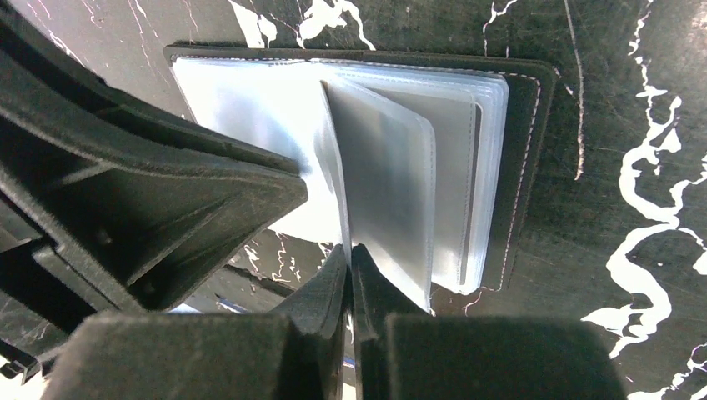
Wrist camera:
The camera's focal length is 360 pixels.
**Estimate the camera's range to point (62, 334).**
105 mm

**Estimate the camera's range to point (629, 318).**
142 mm

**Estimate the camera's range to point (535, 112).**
107 mm

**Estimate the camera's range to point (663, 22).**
81 mm

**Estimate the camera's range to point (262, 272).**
284 mm

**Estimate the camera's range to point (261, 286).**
310 mm

